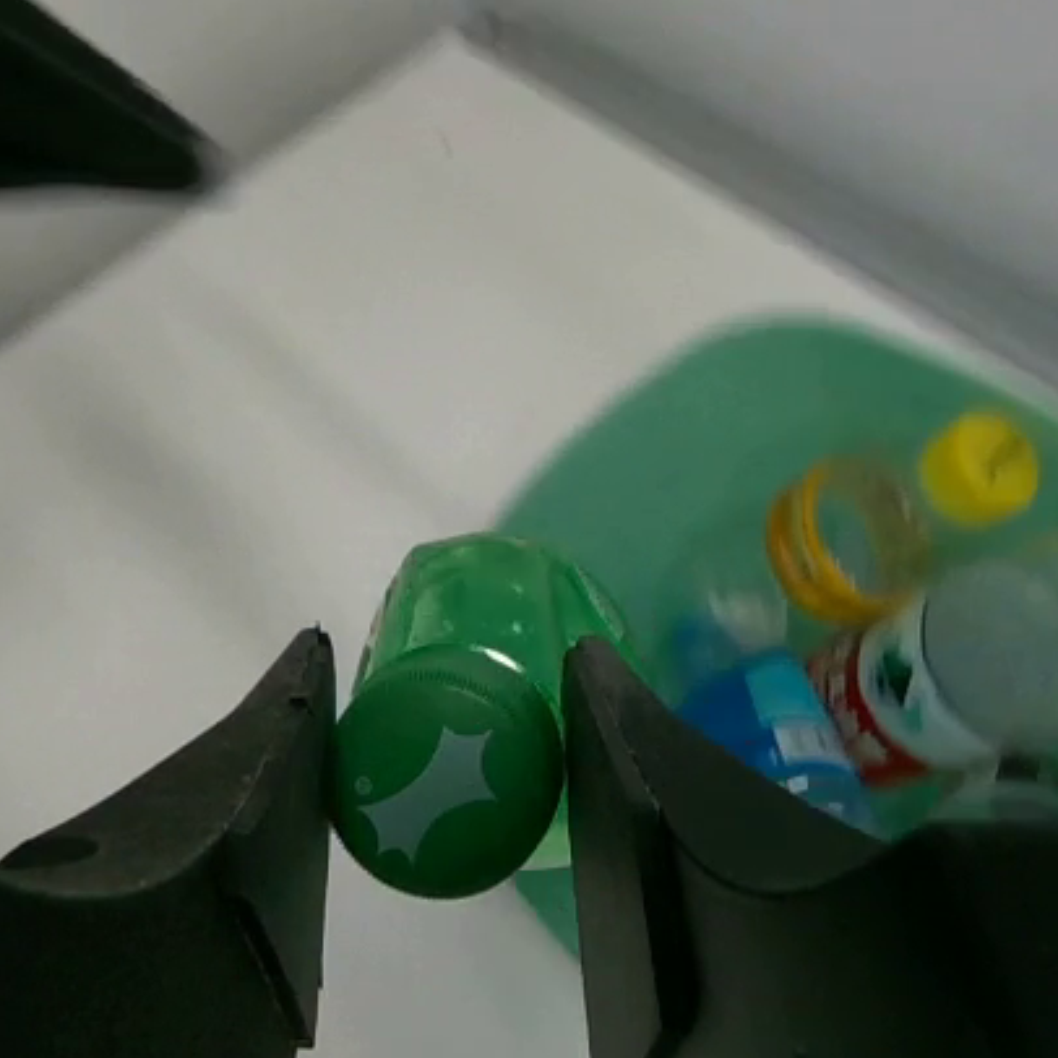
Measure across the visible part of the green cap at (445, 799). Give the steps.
Physical size ≈ 3.3 cm
Opposite edges: (445, 647), (445, 897)
Size in the image = 897 - 647 = 250 px
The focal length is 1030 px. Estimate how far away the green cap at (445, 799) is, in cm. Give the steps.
Depth = focal length × physical size / size in the image = 1030 × 3.3 / 250 = 13.6 cm
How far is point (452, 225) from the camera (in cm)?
72.5
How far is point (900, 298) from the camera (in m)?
0.627
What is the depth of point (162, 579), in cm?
62.8
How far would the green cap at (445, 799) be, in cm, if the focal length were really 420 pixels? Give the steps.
Depth = focal length × physical size / size in the image = 420 × 3.3 / 250 = 5.5 cm
